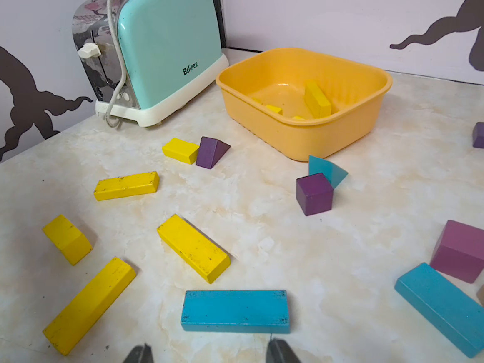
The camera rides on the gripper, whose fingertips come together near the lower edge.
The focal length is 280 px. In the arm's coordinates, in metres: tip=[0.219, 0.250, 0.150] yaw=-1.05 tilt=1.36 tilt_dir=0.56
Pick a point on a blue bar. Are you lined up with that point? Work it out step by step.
Blue bar: pixel (234, 310)
Going straight down, the gripper lands: below the picture
Gap right in the picture ≈ -0.004 m
Gap up in the picture ≈ 0.088 m
Picture right, in the arm's axes = (cos(yaw), sin(yaw)) = (cos(-1.05), sin(-1.05)) = (0.498, -0.867)
Picture up, in the arm's axes = (-sin(yaw), cos(yaw)) = (0.867, 0.498)
Move = gap right * picture right + gap up * picture up = -0.004 * (0.498, -0.867) + 0.088 * (0.867, 0.498) = (0.074, 0.047) m
New position = tip + move = (0.219, 0.250) + (0.074, 0.047) = (0.293, 0.297) m
Distance to move = sqrt(0.074^2 + 0.047^2) = 0.088 m
Lined up (within 0.02 m)? 0.088 >= 0.02, so no
